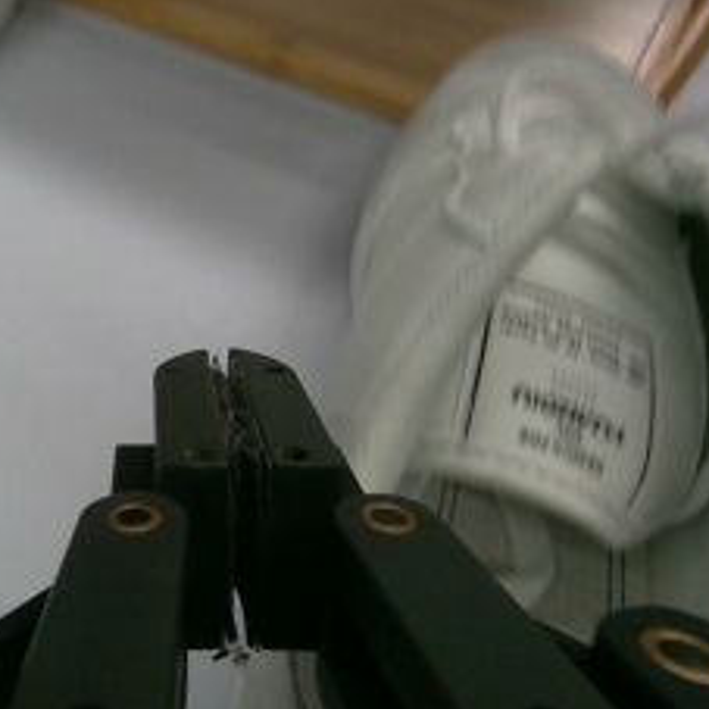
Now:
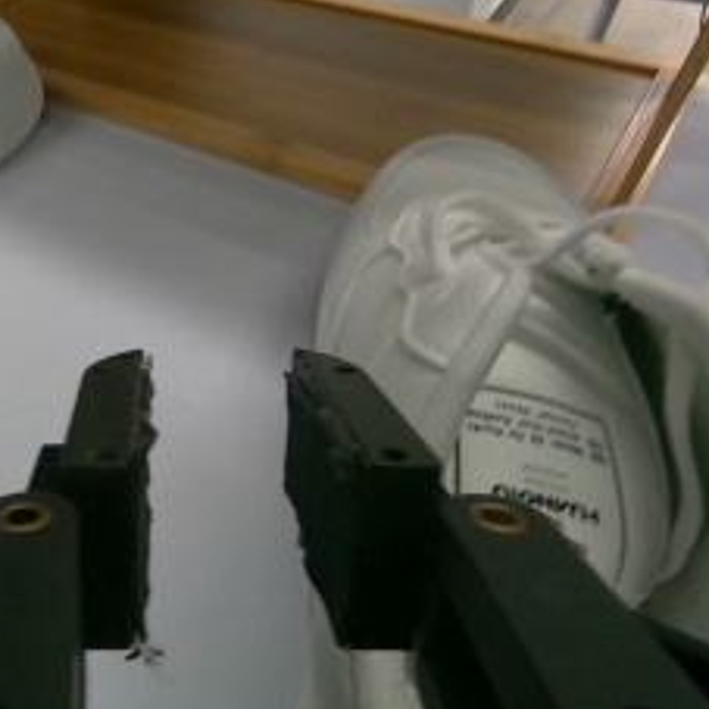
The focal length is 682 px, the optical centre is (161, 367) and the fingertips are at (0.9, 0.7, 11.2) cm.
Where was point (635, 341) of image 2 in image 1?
[703, 268]
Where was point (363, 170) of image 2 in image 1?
[381, 77]
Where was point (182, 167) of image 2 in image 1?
[177, 68]
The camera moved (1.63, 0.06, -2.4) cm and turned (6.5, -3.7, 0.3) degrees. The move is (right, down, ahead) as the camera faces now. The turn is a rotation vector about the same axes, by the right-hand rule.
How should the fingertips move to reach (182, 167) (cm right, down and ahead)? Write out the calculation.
Same point in image 1: (177, 68)
Lens distortion: small
Corrected for the turn = (177, 68) rotated by (-6.5, 3.7, -0.3) degrees = (218, 155)
Disparity in x = 218 - 182 = 36 px
Pixels from centre = 218 - 161 = 57 px
Depth = (focal length * move right - pixels from centre * move ahead) / disparity = (682 * 1.63 - 57 * (-2.4)) / 36 = (1111.66 - (-136.8)) / 36 = 1248.46 / 36 = 34.7 cm
Right of the camera = (x - centre x) * depth / focal length = (182 - 161) * 34.7 / 682 = 1.1 cm
Down from the camera = (y - centre y) * depth / focal length = (167 - 367) * 34.7 / 682 = -10.2 cm
Offset = (right, down, depth) - fingertips = (1.1, -10.2, 34.7) - (0.9, 0.7, 11.2) = (0.2, -10.9, 23.5) cm
Between the fingers? no
